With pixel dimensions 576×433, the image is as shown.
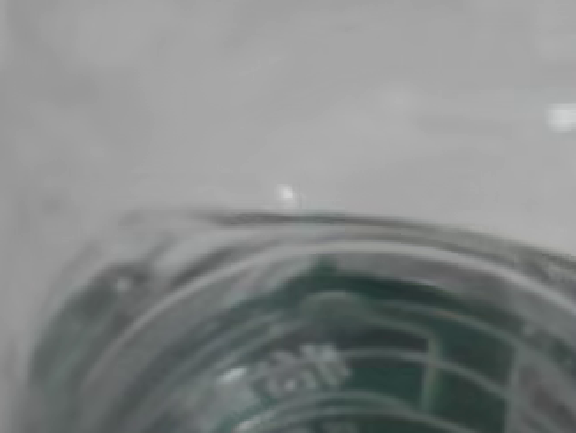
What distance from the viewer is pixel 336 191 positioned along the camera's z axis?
27.9cm

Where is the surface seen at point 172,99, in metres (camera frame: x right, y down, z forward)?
(-0.043, -0.043, 0.328)

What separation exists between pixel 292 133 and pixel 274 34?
8.2 cm

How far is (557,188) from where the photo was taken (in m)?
0.282

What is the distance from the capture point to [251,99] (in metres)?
0.330

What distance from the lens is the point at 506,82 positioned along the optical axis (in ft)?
1.140

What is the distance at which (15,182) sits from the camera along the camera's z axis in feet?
0.900

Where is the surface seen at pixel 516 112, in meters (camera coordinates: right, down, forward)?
(0.087, -0.040, 0.327)

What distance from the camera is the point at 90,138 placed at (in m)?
0.300

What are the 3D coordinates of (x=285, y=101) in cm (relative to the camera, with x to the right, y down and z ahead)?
(-0.1, -4.3, 32.9)

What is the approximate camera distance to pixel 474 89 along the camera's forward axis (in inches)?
13.47

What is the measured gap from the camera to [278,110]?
323 mm

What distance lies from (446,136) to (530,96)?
51mm

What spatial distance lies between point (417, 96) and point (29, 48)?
0.525ft

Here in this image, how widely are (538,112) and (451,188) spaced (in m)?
0.069

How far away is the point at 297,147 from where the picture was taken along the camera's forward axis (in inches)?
11.88
